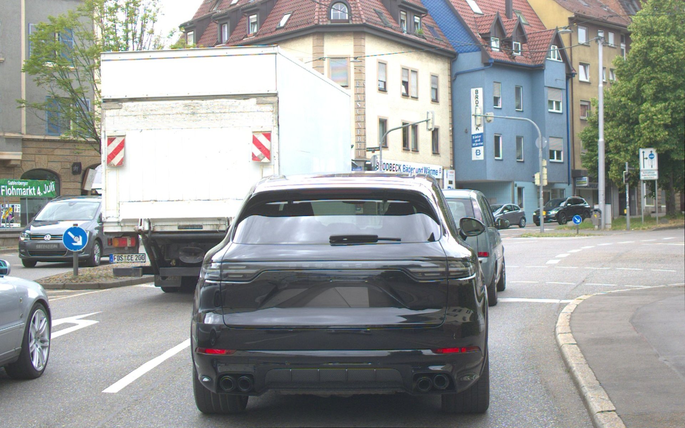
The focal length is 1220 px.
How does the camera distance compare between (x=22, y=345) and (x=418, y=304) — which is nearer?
(x=418, y=304)

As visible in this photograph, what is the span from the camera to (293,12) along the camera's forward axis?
7156cm

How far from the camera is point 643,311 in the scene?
14176mm

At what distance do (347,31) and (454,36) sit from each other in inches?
466

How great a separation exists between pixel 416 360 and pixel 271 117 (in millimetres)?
9528

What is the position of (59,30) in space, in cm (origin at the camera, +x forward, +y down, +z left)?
(5079, -740, 1167)

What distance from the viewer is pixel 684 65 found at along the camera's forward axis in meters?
62.2

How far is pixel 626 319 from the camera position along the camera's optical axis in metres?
13.5

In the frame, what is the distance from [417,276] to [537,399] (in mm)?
2112

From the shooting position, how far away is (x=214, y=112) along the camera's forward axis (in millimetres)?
16567

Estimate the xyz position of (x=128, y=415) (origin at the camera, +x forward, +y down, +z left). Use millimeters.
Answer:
(8492, 1418, 1471)

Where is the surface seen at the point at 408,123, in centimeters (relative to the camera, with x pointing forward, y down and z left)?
(7134, -499, -397)

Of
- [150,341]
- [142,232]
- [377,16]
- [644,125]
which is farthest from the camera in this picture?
[377,16]

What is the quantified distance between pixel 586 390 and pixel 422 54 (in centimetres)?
6484

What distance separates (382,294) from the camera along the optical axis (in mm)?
7295

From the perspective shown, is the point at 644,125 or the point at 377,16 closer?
the point at 644,125

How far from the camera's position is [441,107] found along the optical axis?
7524cm

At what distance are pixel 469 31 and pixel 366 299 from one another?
7166 cm

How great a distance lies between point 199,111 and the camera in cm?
1664

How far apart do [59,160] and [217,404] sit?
49.4 metres

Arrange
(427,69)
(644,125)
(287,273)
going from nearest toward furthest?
1. (287,273)
2. (644,125)
3. (427,69)

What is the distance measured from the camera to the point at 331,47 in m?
67.8
